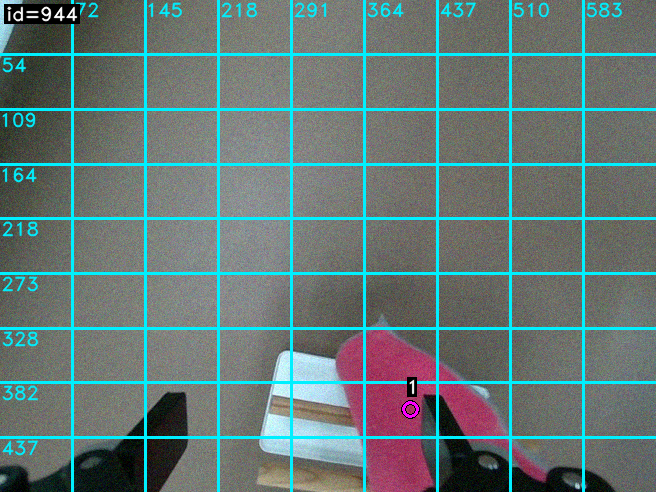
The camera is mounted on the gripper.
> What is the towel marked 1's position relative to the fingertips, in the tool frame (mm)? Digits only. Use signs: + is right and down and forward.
+69, +68, +126
